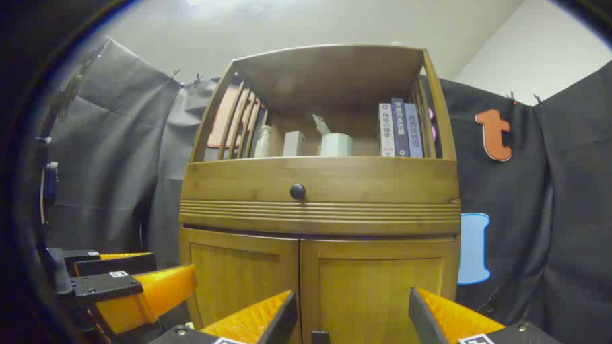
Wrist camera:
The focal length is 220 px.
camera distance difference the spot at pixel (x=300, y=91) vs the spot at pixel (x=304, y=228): 0.402 m
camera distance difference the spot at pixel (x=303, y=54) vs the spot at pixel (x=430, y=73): 0.133 m
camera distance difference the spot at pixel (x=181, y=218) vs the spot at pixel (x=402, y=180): 0.062 m
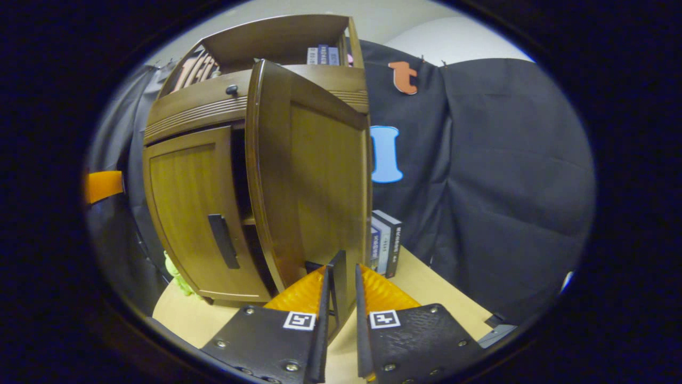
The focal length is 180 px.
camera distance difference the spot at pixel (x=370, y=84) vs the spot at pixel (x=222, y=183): 0.437 m
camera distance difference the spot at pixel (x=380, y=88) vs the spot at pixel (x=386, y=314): 0.609 m
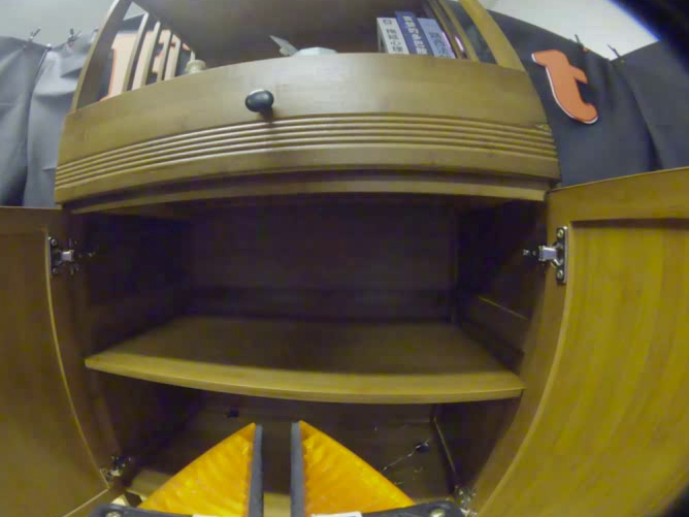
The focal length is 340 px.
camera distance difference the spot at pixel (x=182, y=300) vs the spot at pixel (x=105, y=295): 0.210 m
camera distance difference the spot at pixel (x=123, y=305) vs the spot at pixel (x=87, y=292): 0.072 m
